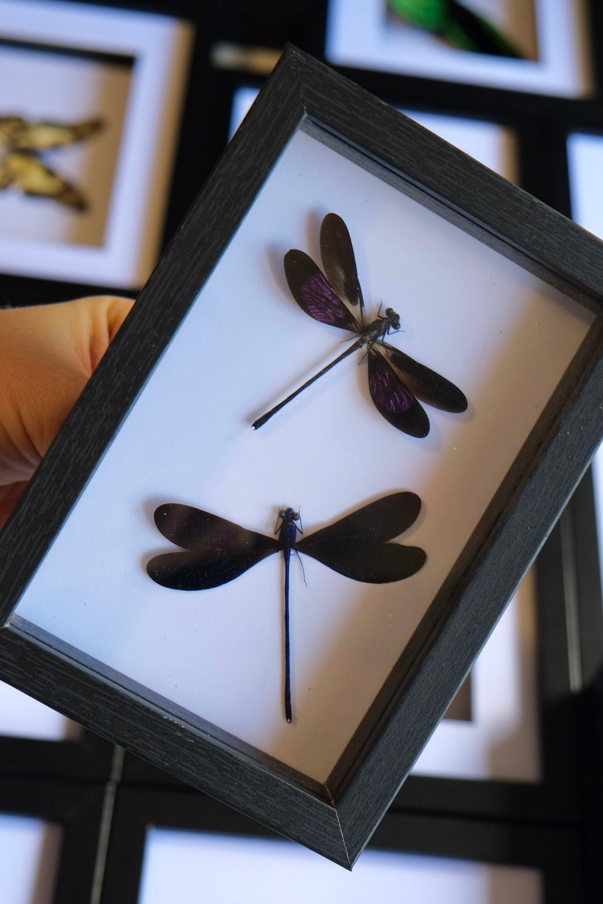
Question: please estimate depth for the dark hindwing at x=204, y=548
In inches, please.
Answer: Along the camera's viewing axis, the dark hindwing at x=204, y=548 is 9.2 in out.

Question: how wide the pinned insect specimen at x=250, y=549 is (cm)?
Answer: The estimated width of the pinned insect specimen at x=250, y=549 is 7.1 cm.

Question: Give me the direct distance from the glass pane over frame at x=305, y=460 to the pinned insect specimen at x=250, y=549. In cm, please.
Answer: The distance of the glass pane over frame at x=305, y=460 from the pinned insect specimen at x=250, y=549 is about 2.7 cm.

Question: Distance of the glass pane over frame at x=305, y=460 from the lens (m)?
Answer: In this image, the depth of the glass pane over frame at x=305, y=460 is roughly 0.238 m.

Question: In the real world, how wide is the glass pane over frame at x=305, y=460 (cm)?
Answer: From the image, the width of the glass pane over frame at x=305, y=460 is estimated at 9.0 cm.

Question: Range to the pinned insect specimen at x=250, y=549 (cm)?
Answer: The pinned insect specimen at x=250, y=549 has a depth from the camera of 23.6 cm.

